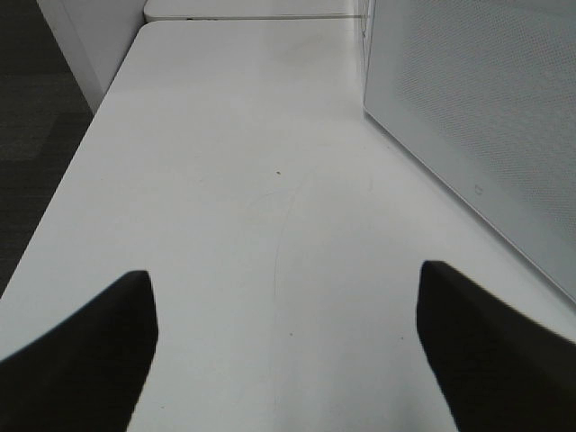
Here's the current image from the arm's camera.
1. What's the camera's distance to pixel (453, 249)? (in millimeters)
417 mm.
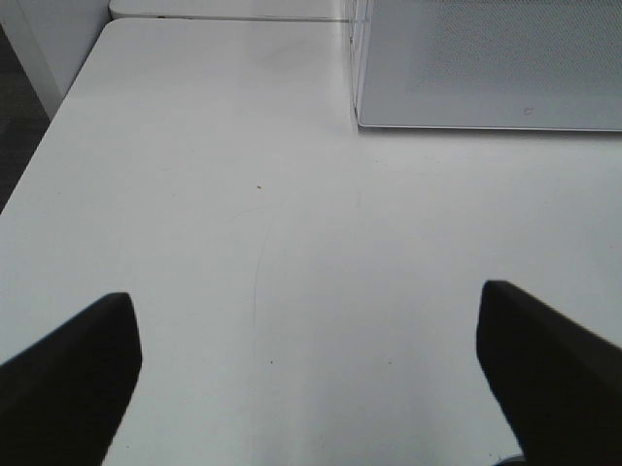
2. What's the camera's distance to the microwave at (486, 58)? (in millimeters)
461 mm.
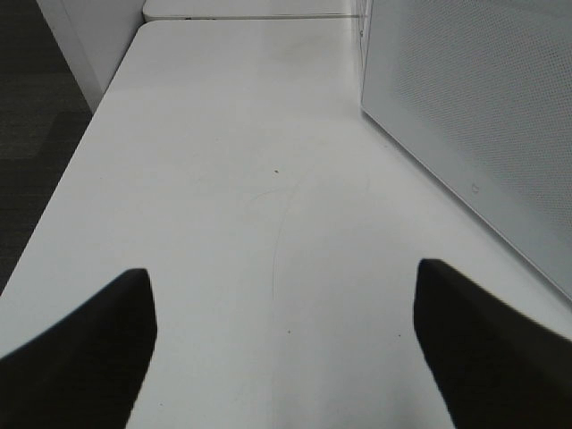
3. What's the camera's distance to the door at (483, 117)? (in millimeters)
373 mm.
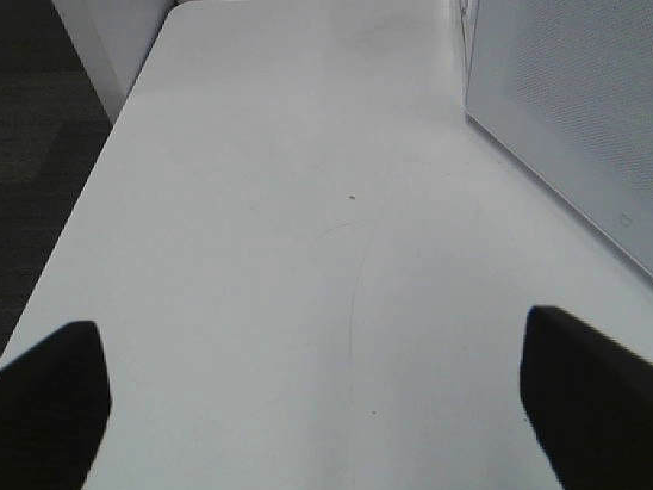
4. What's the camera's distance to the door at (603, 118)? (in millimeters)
382 mm.
